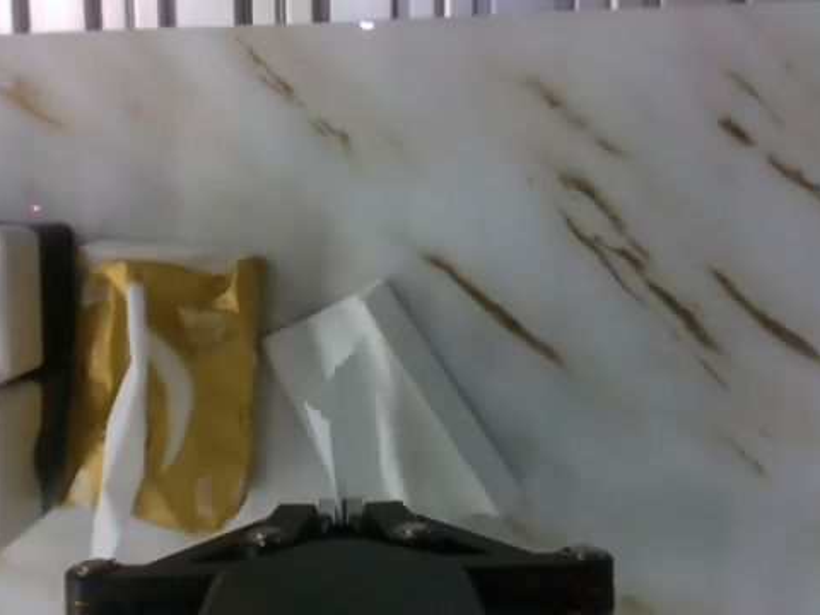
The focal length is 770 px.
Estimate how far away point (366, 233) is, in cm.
39.6
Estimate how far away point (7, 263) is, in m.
0.352
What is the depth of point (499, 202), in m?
0.387
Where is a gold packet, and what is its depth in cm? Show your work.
Pixel: (202, 284)
Edge pixels: (75, 380), (252, 395)
Apparent size = sqrt((252 - 75)**2 + (395 - 380)**2) = 178 px
Actual size ~ 9.1 cm
Distance = focal length * actual size / apparent size = 770 * 9.1 / 178 = 39.4 cm
